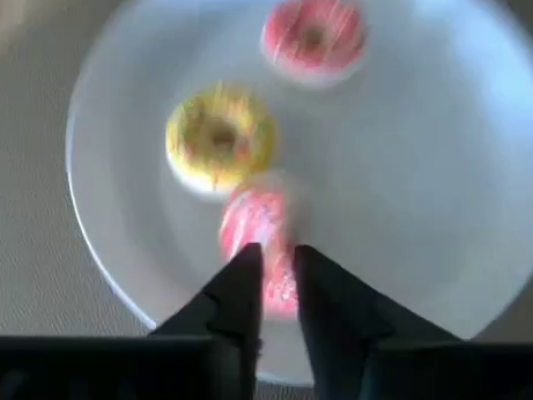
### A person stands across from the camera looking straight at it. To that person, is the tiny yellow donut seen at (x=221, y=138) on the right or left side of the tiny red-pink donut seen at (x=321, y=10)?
Right

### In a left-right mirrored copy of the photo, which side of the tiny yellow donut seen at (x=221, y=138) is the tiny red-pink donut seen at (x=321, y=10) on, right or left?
Left

